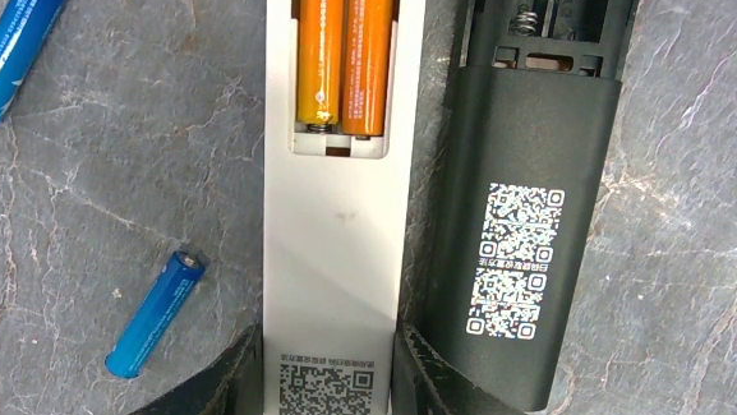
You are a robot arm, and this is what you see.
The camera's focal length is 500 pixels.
1. Is the gripper going to be short of the orange cylindrical battery seen at (363,42) even after moving 4.6 centimetres in the direction it points? Reply YES or NO.
NO
2. Is the gripper going to be short of the blue battery seen at (31,13) even after moving 3.3 centimetres in the direction it points? Reply YES or NO.
YES
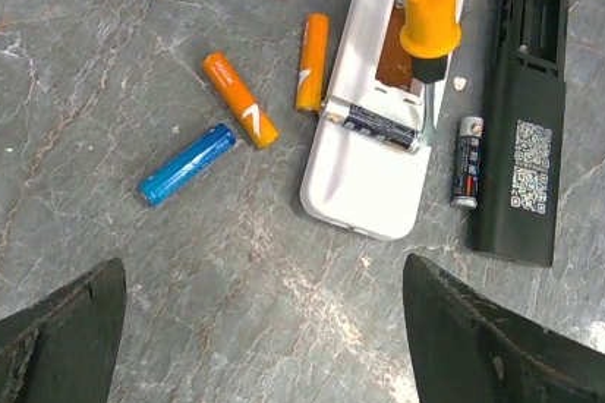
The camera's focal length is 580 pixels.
3. Is the gripper going to be short of the dark battery seen at (465,185) even after moving 15 centimetres in the direction it points? Reply YES or NO.
NO
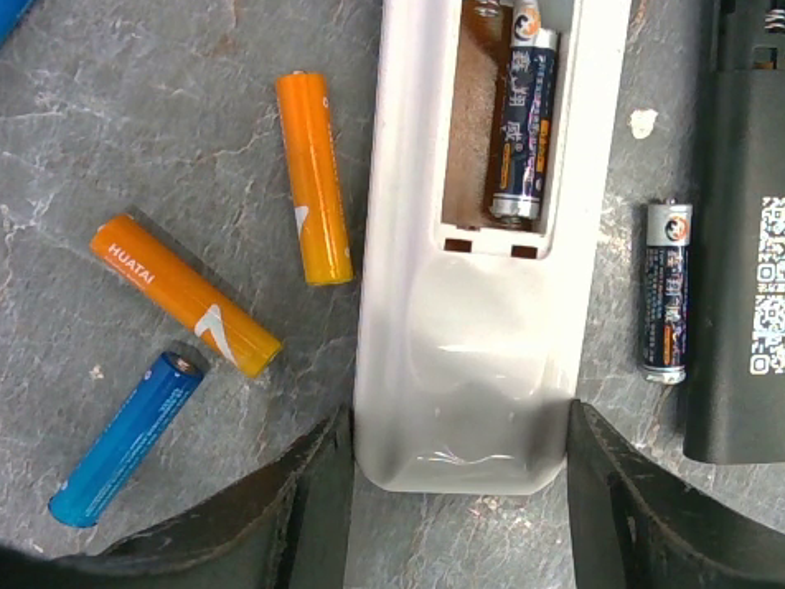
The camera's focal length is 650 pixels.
4. Is the gripper going to be short of the slim orange round-tipped cylinder seen at (302,89) even after moving 2 centimetres in the direction it points? Reply YES or NO.
YES
